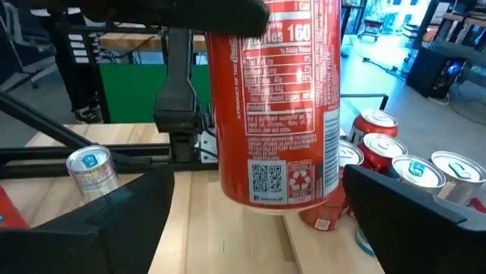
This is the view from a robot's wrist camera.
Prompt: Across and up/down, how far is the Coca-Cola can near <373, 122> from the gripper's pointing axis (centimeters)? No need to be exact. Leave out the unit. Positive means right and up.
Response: [+19, -6]

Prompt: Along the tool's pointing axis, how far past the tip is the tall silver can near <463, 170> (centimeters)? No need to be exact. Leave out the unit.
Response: 14

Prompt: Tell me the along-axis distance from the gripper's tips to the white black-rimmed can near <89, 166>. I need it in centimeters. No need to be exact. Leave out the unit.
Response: 18

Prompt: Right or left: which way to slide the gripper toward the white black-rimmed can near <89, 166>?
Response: left

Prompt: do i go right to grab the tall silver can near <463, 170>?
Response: yes

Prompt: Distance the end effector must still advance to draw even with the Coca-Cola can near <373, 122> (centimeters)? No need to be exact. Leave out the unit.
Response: 26

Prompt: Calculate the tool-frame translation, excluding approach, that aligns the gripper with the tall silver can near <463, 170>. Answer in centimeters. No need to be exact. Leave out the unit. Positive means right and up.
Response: [+23, -8]

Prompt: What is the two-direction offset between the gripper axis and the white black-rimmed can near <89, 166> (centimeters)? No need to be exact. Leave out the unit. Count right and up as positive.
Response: [-21, -9]

